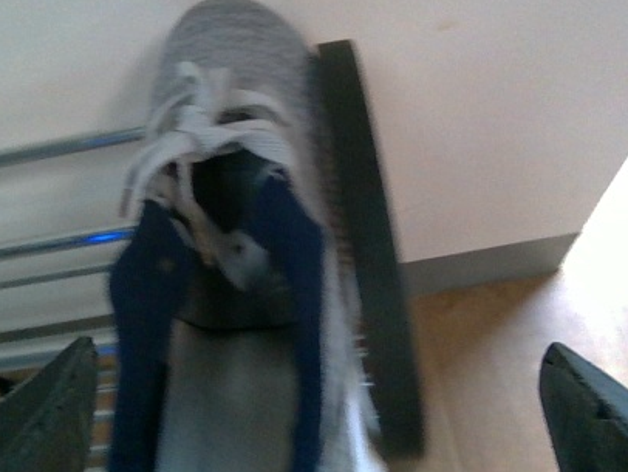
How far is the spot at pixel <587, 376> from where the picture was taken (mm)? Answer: 91
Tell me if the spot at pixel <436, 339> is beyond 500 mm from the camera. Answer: Yes
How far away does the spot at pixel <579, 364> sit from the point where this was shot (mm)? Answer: 94
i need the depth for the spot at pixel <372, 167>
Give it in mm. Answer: 234
